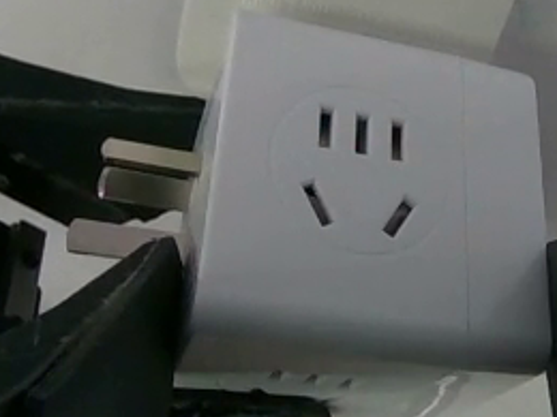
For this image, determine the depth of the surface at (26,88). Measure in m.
I'd say 0.190 m.
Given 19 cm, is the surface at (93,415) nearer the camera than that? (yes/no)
Yes
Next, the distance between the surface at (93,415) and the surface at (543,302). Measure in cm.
Around 7.3 cm.
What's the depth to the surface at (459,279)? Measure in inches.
5.2 in from the camera.
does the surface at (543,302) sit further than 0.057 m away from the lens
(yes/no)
Yes
